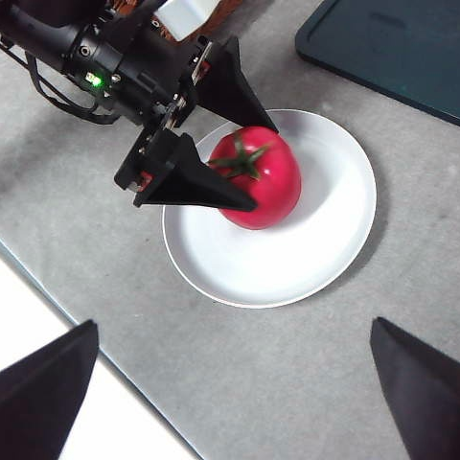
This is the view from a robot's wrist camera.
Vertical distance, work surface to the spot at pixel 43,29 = 19.3 centimeters
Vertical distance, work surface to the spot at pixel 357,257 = 0.0 centimeters
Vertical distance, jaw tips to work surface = 21.9 centimeters
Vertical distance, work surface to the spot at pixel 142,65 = 16.1 centimeters
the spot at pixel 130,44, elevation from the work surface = 17.0 centimeters
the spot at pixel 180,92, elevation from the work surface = 13.7 centimeters
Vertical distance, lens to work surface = 33.8 centimeters
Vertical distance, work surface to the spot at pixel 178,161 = 12.6 centimeters
